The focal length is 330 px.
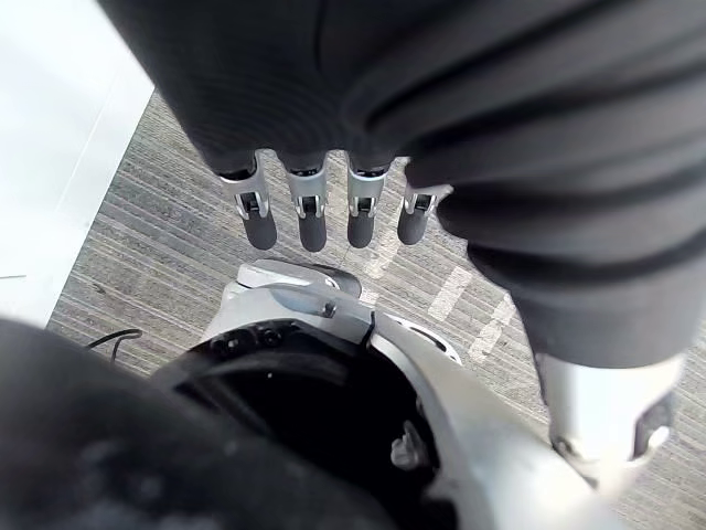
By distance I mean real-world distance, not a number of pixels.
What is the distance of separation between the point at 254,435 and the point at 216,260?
616 mm

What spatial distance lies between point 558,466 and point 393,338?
0.060 meters

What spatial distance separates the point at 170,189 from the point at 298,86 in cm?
64.5

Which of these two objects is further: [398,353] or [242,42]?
[398,353]

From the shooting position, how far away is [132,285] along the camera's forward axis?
621 mm

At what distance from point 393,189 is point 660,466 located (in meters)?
0.884

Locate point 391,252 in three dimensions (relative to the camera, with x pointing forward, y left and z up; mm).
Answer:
(671, -55, 46)

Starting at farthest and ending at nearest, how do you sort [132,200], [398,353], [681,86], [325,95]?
[132,200] → [398,353] → [325,95] → [681,86]

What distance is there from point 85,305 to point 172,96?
2.391 ft

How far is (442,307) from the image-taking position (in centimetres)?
69.5

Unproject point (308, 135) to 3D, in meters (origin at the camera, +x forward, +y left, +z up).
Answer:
(0.088, 0.015, 0.037)

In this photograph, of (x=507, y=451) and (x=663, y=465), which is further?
(x=663, y=465)

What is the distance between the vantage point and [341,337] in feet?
0.475

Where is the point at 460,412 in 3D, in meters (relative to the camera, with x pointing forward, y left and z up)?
(0.089, -0.026, -0.037)

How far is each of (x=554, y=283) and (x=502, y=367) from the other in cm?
73.5

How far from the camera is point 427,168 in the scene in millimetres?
71

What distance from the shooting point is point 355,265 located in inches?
26.19

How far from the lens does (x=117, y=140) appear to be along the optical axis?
54.9cm

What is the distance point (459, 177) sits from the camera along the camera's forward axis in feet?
0.214

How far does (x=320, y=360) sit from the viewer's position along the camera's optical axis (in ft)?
0.437

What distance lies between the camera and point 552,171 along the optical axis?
0.056 m

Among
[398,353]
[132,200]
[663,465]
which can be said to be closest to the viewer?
[398,353]

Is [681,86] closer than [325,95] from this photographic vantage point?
Yes
